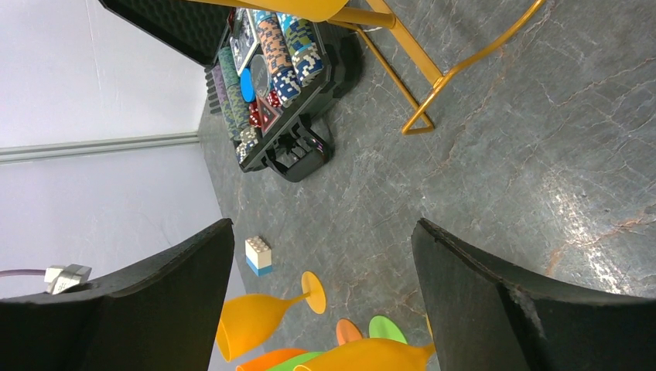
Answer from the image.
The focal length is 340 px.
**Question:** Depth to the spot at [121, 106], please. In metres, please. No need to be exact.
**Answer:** 0.85

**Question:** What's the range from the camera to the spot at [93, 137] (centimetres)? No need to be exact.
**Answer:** 92

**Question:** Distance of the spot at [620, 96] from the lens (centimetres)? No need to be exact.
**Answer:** 20

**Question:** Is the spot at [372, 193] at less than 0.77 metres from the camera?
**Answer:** yes

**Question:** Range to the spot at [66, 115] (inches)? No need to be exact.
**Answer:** 32

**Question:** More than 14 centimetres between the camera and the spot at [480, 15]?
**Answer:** yes

